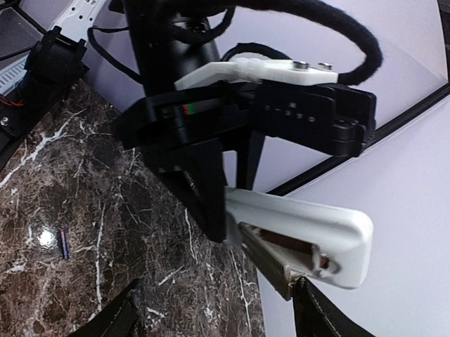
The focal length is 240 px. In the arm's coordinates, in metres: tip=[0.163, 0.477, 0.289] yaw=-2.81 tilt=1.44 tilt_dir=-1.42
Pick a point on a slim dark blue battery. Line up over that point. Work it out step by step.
Slim dark blue battery: pixel (63, 238)
Where the gripper would land: (38, 318)
Offset right in the image ≈ -0.010 m, ignoring height (the point only appears right of the landing spot because of the viewpoint)
Offset up in the image ≈ 0.122 m
Image right, in the arm's axes = (cos(yaw), sin(yaw)) = (cos(-2.81), sin(-2.81)) = (-0.946, -0.326)
Image up, in the arm's axes = (-sin(yaw), cos(yaw)) = (0.326, -0.946)
Move = offset right * image right + offset up * image up = -0.010 * (-0.946, -0.326) + 0.122 * (0.326, -0.946) = (0.049, -0.112) m
New position = tip + move = (0.163, 0.477) + (0.049, -0.112) = (0.212, 0.365) m
Length of the move = sqrt(0.049^2 + (-0.112)^2) = 0.122 m
Lined up to begin with (within 0.02 m)? 0.122 >= 0.02, so no
